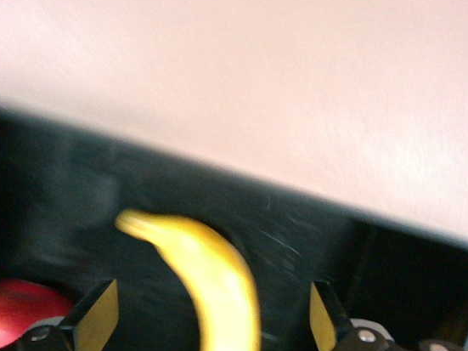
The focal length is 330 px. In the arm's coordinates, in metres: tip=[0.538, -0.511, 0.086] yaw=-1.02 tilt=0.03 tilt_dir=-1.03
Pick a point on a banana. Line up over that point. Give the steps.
Banana: pixel (211, 268)
Going straight down, the gripper lands at: (216, 258)
Gap right in the picture ≈ -0.003 m
Gap up in the picture ≈ -0.007 m
Picture right, in the arm's axes = (cos(yaw), sin(yaw)) = (cos(-1.02), sin(-1.02)) = (0.523, -0.852)
Picture up, in the arm's axes = (-sin(yaw), cos(yaw)) = (0.852, 0.523)
Move = gap right × picture right + gap up × picture up = -0.003 × (0.523, -0.852) + (-0.007) × (0.852, 0.523) = (-0.008, -0.001) m
New position = tip + move = (0.538, -0.511) + (-0.008, -0.001) = (0.530, -0.512) m
Length of the move = √((-0.008)² + (-0.001)²) = 0.008 m
Lined up before moving (within 0.02 m)? 0.008 < 0.02, so yes
